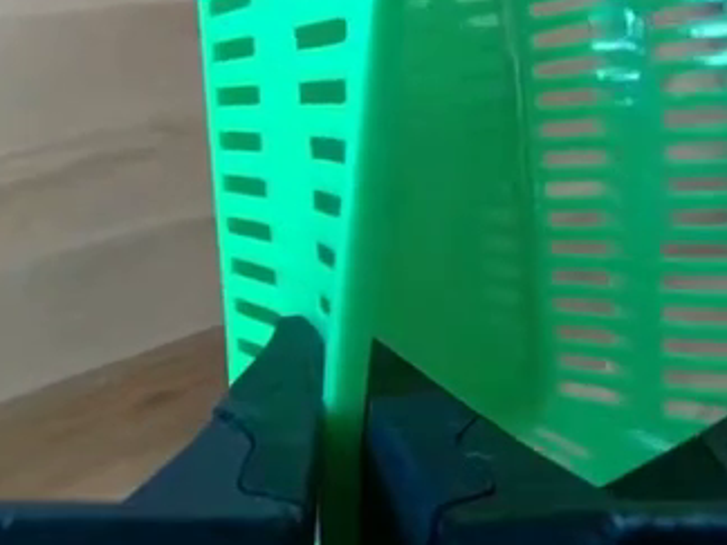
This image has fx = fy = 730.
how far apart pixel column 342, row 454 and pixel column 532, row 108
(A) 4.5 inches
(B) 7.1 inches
B
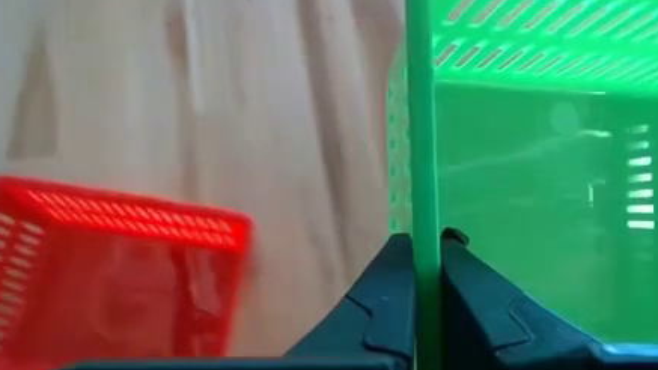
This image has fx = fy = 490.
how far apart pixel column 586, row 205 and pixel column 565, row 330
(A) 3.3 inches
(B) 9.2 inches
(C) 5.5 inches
C
